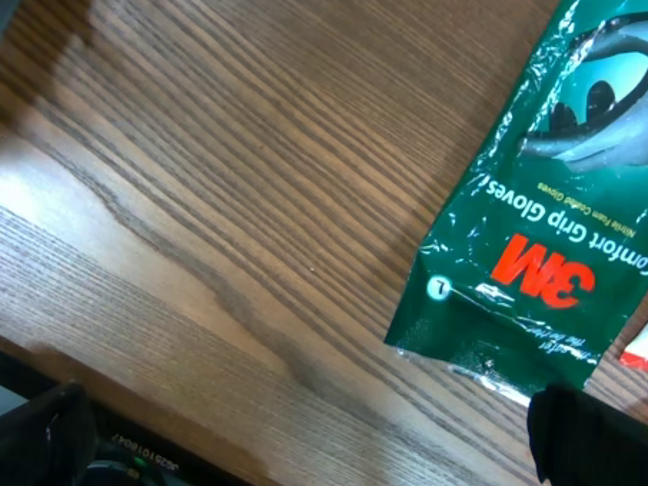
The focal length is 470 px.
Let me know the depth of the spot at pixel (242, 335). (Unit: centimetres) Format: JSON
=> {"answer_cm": 28.6}
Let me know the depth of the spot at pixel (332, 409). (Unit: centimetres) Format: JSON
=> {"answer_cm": 30.5}
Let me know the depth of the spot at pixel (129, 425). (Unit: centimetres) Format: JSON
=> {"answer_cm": 29.7}
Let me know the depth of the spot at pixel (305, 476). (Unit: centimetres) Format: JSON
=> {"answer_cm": 31.9}
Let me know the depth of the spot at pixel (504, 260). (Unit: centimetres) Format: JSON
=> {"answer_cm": 26.3}
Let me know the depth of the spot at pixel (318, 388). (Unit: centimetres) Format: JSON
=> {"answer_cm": 29.9}
